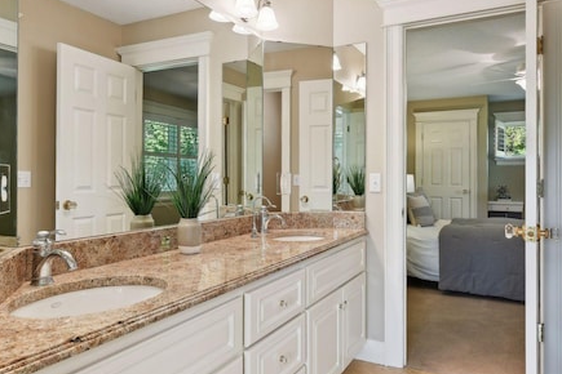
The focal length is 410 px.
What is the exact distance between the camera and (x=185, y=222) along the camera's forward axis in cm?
177

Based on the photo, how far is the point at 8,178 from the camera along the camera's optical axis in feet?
4.16

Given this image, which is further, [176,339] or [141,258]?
[141,258]

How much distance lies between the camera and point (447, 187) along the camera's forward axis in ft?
21.4

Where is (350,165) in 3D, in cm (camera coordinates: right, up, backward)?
(46, 14, -272)

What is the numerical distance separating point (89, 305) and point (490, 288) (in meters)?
3.76

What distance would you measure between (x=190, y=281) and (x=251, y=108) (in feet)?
4.87

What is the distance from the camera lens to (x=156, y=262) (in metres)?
1.60

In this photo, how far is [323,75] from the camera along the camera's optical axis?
9.05 feet

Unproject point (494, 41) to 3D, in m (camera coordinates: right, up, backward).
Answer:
(2.08, 1.42, -3.99)

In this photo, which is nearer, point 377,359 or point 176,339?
point 176,339

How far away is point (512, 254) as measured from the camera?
3.81m

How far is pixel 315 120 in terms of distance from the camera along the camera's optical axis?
2771 millimetres

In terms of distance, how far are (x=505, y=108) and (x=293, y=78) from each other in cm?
535

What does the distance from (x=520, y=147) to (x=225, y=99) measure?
237 inches

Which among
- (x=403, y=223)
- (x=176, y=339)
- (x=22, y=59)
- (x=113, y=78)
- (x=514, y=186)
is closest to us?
(x=176, y=339)

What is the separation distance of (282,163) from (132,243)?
1.30 meters

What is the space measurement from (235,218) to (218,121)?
565 mm

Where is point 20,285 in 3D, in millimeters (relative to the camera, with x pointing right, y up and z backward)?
(-761, -289, -1221)

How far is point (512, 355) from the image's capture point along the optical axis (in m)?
2.72

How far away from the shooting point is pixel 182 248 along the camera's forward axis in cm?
177

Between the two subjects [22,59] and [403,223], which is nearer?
[22,59]

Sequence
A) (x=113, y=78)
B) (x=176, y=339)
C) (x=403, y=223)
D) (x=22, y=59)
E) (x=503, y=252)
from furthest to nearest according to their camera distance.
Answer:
(x=503, y=252) → (x=403, y=223) → (x=113, y=78) → (x=22, y=59) → (x=176, y=339)
